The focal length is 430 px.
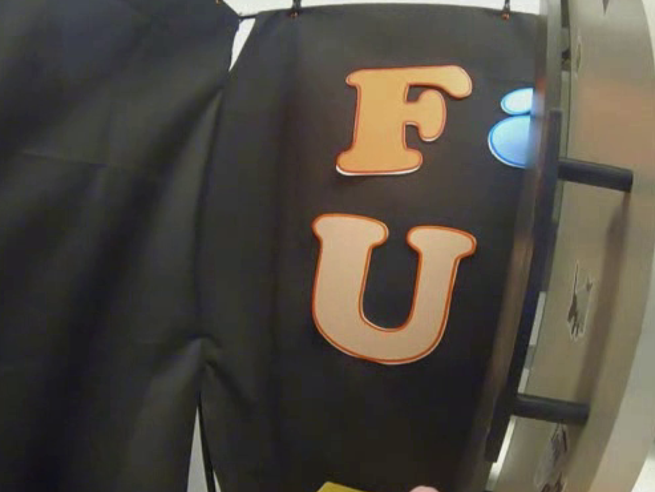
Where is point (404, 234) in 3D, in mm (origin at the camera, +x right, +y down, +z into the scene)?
(151, -27, 832)

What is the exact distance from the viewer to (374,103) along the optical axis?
3.024 ft

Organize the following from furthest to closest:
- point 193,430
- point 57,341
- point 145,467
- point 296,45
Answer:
point 296,45
point 193,430
point 145,467
point 57,341

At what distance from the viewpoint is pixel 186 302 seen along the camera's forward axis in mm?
823

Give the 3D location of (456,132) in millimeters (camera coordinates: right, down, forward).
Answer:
(261, -280, 842)

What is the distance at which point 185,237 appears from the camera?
2.764 feet

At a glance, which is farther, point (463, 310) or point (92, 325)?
point (463, 310)

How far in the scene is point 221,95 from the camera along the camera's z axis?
0.985 meters

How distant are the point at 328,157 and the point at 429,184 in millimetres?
235

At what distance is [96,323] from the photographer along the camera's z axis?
2.121 feet

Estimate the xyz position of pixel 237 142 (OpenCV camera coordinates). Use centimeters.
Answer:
(-21.4, -27.7, 95.8)

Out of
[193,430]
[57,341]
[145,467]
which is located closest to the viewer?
[57,341]

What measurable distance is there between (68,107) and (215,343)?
0.610m

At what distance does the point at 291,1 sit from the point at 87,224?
992mm

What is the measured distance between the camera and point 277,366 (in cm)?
88.0

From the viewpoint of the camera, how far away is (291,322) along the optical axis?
34.78 inches

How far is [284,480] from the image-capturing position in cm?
83.2

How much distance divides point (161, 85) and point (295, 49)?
41.2 centimetres

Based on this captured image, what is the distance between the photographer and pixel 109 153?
0.689m

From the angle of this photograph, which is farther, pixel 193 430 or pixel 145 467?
pixel 193 430

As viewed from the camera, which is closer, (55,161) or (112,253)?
(55,161)

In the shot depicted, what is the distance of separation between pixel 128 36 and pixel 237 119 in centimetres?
36.6

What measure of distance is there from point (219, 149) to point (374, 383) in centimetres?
67.9
